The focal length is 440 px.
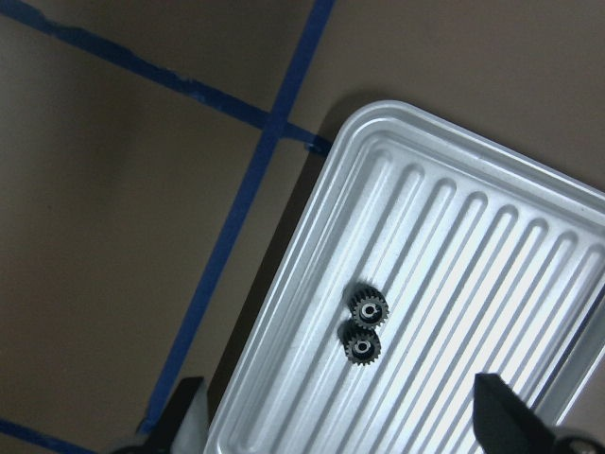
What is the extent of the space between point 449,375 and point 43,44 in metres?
0.299

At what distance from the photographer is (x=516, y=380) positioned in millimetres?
275

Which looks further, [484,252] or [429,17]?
[484,252]

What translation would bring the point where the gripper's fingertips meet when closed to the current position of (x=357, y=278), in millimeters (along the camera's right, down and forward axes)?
(18, -28, 98)

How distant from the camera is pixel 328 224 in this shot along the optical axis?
25.0cm

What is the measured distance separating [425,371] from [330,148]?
5.91 inches

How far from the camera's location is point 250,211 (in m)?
0.249

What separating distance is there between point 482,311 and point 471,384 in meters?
0.049

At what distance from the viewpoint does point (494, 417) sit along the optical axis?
0.129 meters

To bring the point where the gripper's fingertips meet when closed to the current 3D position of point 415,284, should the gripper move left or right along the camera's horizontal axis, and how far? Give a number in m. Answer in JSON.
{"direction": "right", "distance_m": 0.053}

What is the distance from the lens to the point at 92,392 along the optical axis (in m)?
0.272

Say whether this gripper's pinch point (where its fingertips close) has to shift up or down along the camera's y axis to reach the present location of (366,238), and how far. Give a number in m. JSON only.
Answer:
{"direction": "up", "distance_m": 0.052}

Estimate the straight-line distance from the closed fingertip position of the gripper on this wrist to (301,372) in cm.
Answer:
11.6

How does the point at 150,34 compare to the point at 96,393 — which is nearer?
the point at 150,34

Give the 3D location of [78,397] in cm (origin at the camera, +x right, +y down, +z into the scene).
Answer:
(-14.4, 10.9, 27.3)

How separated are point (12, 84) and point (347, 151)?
182mm

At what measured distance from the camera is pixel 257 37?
0.229m

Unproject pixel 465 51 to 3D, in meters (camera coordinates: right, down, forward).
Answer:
(0.084, -0.092, 0.233)

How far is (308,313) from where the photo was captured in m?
0.262

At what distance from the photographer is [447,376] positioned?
274mm

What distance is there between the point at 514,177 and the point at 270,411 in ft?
0.668

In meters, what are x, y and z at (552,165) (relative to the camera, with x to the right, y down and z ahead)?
(0.138, -0.033, 0.247)

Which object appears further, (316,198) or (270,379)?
(270,379)

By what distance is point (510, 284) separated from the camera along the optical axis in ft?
0.855

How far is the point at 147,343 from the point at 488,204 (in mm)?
218
